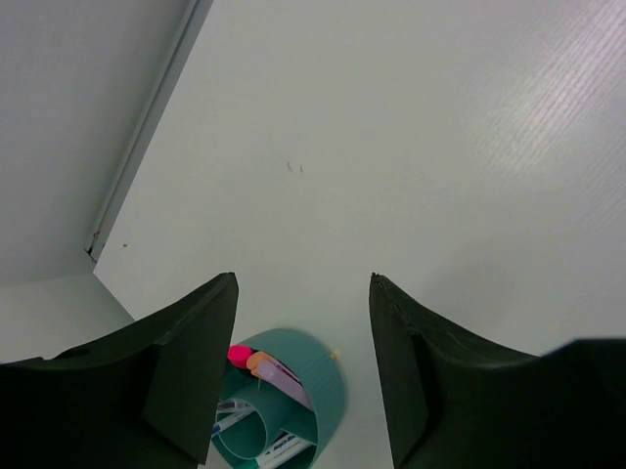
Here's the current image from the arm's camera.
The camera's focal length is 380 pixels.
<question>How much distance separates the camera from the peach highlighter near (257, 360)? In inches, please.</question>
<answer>14.4</answer>
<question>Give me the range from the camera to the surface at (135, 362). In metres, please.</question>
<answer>0.068</answer>
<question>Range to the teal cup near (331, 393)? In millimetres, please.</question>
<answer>405</answer>
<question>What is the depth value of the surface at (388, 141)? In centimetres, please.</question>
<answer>40.7</answer>
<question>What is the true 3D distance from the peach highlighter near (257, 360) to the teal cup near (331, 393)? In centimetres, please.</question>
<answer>9.5</answer>
